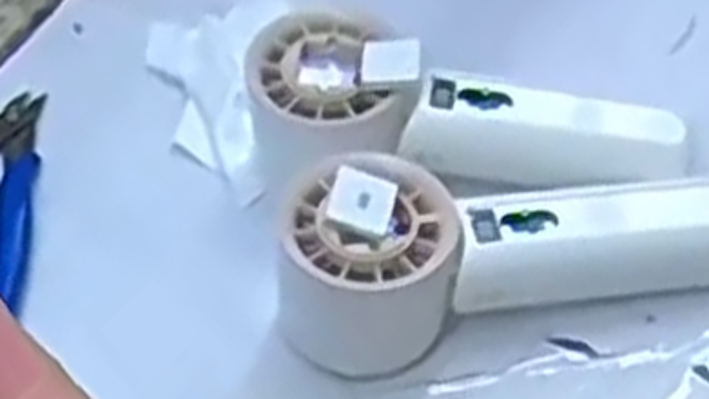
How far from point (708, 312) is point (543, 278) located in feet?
0.213

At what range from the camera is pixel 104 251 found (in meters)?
0.511

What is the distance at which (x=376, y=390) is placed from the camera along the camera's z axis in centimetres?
46.6

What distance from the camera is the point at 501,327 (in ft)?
1.565

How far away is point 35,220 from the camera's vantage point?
0.523 m

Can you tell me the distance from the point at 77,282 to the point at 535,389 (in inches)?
6.52

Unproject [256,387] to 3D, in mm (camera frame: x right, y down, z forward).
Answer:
(-33, 63, 470)

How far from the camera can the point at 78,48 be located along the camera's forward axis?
587mm

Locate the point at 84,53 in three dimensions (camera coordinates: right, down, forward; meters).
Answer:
(-0.110, -0.059, 0.584)

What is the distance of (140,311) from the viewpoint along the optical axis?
492 mm

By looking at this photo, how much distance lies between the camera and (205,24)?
1.890 feet

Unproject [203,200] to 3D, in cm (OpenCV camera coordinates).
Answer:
(-5.6, 0.0, 52.7)

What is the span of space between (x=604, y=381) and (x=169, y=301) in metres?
0.153

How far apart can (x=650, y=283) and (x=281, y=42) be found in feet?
0.508

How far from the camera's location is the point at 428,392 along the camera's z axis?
46.3 cm

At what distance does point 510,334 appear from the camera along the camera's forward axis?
0.476m

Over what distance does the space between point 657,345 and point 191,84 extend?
21.0cm

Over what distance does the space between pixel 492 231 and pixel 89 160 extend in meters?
0.169
